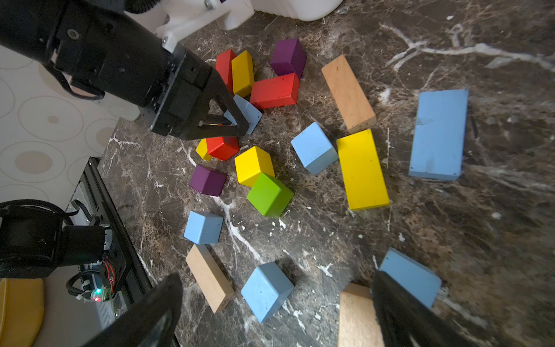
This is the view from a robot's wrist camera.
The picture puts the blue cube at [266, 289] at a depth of 16.6 centimeters.
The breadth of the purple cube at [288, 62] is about 4.0 centimeters.
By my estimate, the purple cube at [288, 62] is 21.3 centimeters from the camera.
